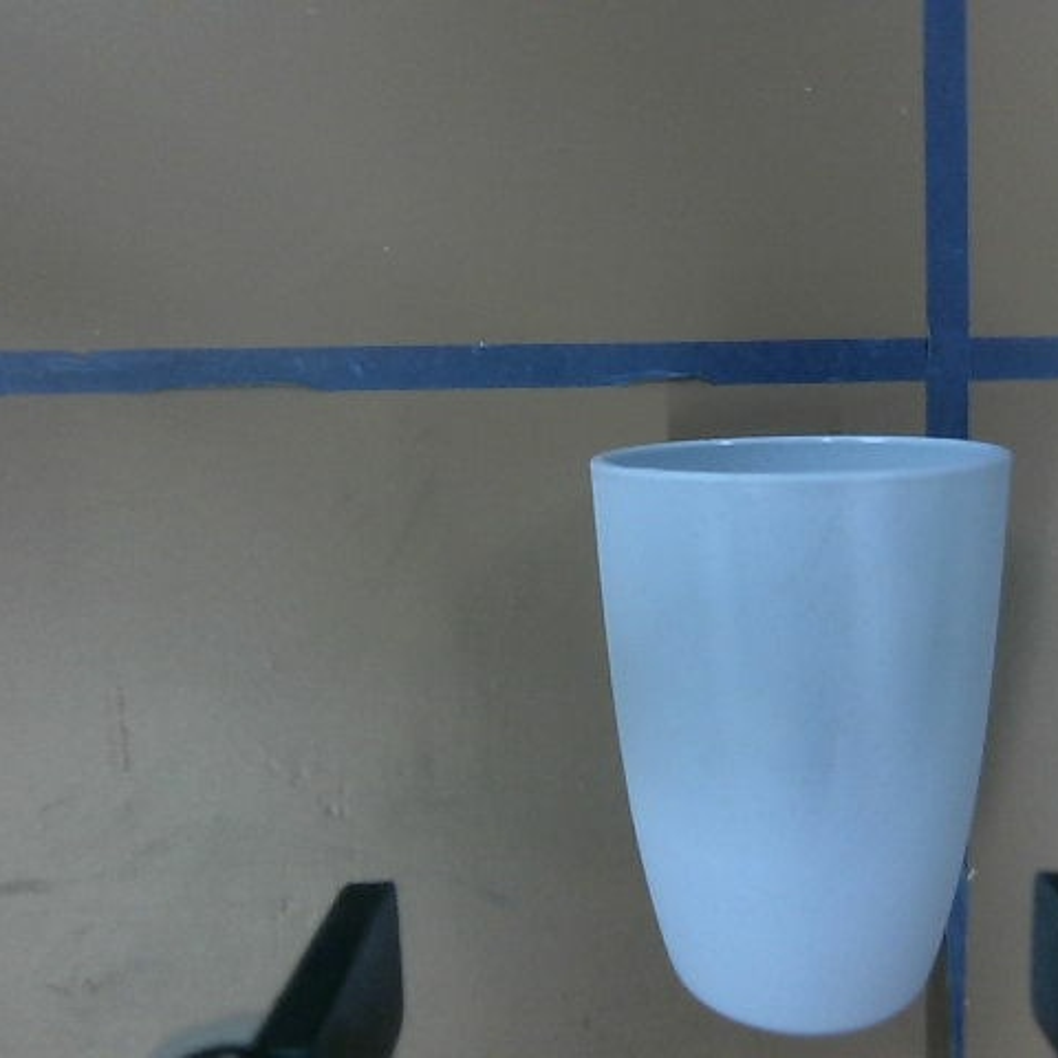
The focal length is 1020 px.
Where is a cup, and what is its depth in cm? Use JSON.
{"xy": [801, 728], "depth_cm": 17.4}
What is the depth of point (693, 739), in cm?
18.1
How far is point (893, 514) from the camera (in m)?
0.17
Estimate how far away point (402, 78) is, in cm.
22.3
